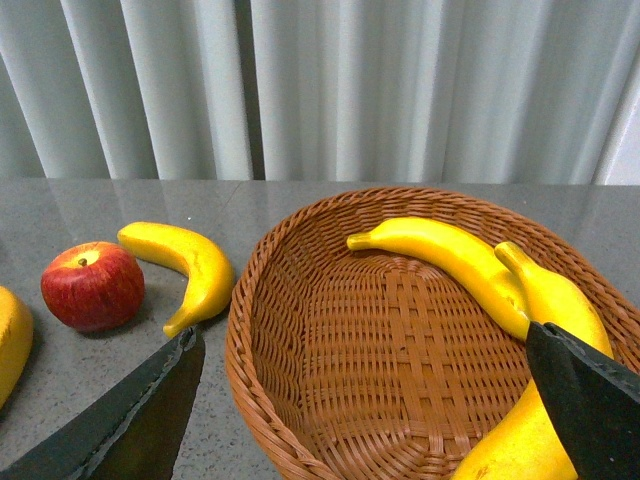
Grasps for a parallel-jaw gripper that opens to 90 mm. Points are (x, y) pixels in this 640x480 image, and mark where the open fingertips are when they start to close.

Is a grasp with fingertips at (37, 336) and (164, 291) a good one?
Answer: No

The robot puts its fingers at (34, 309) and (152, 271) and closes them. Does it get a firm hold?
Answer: Yes

